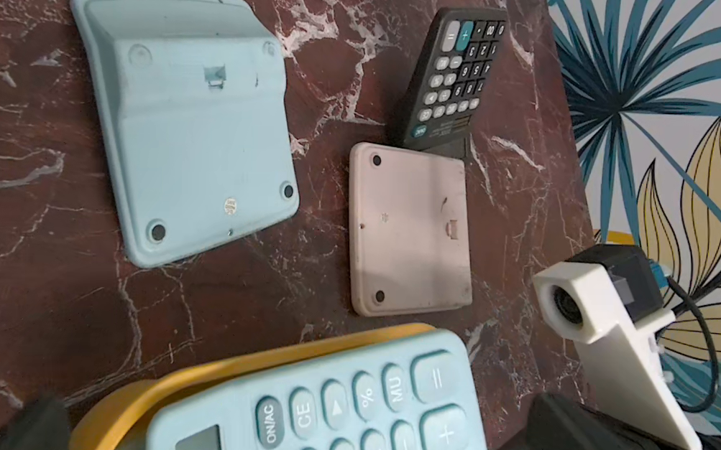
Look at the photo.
What is the distance between the camera and the point at (154, 39)? Measure in centimetres. 22.7 centimetres from the camera.
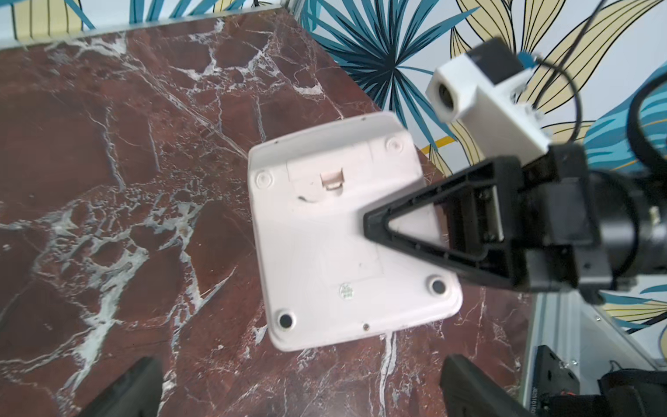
What is the distance between the camera and the point at (460, 318)? Measure in centimetres. 44.3 centimetres from the camera.
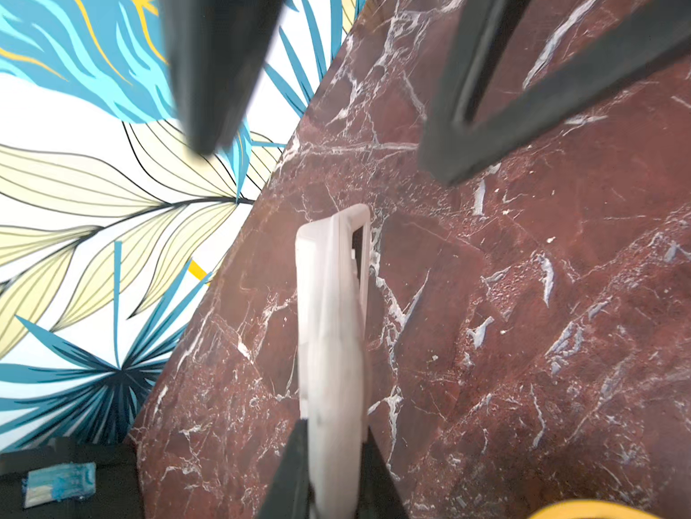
What is the distance between the camera and the point at (564, 394)? Measure in centimetres. 20.7 centimetres from the camera.
